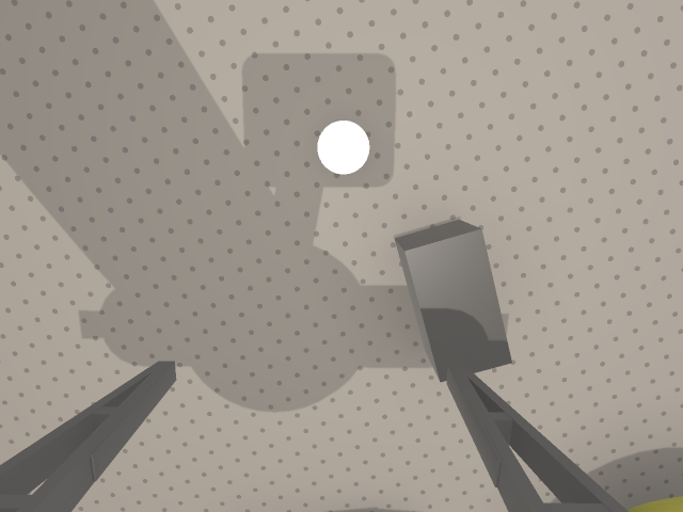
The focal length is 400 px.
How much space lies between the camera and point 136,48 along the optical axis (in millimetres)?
144

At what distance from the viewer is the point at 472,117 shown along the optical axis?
0.491 feet

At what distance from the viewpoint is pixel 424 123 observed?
0.492ft

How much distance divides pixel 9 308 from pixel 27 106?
80mm

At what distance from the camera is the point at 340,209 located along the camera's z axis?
0.513 feet

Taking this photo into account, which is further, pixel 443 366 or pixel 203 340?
pixel 203 340

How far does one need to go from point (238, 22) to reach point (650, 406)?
22.7cm

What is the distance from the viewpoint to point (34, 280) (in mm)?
162

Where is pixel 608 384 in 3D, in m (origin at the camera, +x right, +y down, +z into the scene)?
(0.114, 0.055, 0.172)

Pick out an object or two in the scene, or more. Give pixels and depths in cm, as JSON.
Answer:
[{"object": "coin", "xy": [343, 147], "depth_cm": 15.0}, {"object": "block", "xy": [454, 297], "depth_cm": 13.7}]

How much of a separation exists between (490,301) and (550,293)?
0.142 feet

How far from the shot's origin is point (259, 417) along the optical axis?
175 millimetres

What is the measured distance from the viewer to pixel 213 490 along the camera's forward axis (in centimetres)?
18.2

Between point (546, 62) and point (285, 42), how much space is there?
0.309 ft

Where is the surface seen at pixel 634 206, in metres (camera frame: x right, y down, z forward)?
(0.114, -0.019, 0.157)

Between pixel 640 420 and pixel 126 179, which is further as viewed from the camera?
pixel 640 420

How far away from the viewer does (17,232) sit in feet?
0.517
